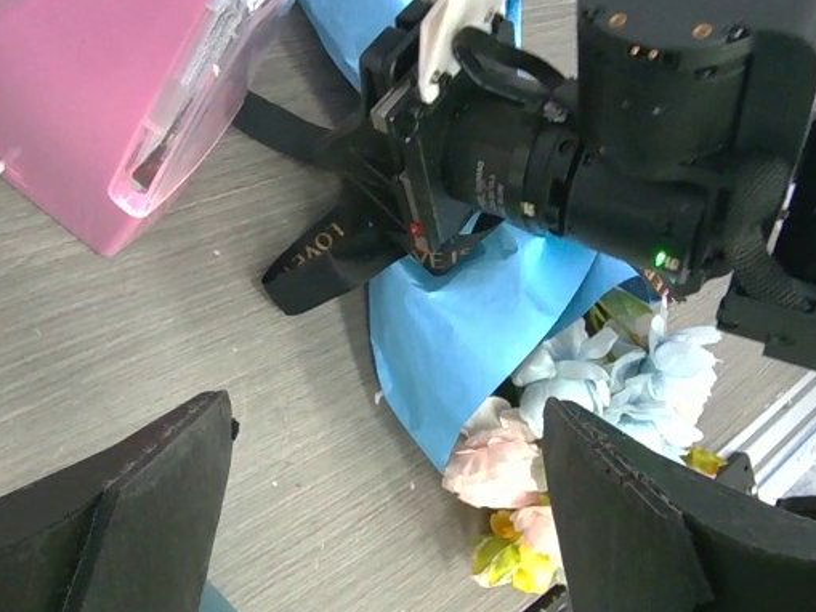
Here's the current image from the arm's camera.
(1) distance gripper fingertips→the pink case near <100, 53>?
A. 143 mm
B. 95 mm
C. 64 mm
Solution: A
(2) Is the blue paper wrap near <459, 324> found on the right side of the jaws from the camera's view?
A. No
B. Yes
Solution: B
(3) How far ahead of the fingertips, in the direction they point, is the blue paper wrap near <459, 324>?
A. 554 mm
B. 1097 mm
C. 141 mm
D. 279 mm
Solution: C
